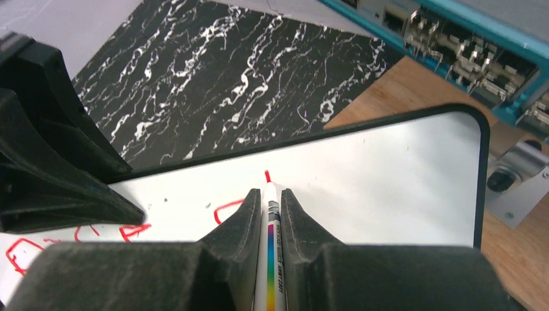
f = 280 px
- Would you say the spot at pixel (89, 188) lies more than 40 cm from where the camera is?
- No
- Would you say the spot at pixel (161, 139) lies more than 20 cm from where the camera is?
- Yes
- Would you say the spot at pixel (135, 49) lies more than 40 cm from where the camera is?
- Yes
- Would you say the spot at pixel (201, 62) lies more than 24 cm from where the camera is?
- Yes
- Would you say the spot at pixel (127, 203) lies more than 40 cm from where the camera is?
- No
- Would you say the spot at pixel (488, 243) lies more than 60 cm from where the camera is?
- No
